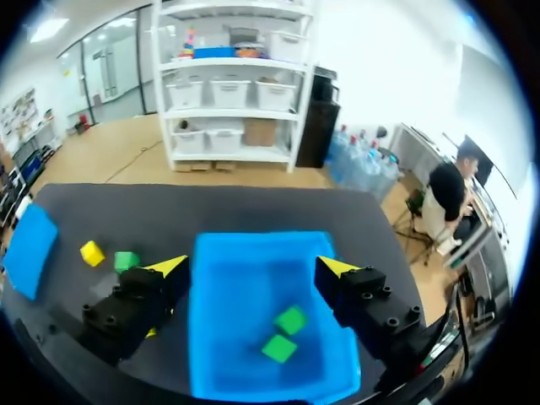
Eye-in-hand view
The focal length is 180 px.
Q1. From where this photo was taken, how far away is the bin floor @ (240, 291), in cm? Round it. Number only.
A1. 23

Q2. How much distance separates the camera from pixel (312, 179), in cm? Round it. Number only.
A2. 163

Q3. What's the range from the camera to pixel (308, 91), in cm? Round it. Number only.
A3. 112

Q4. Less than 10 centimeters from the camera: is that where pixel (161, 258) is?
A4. No.

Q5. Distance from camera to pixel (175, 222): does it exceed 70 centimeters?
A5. No.

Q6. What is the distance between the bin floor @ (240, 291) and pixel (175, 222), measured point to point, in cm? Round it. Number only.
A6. 17

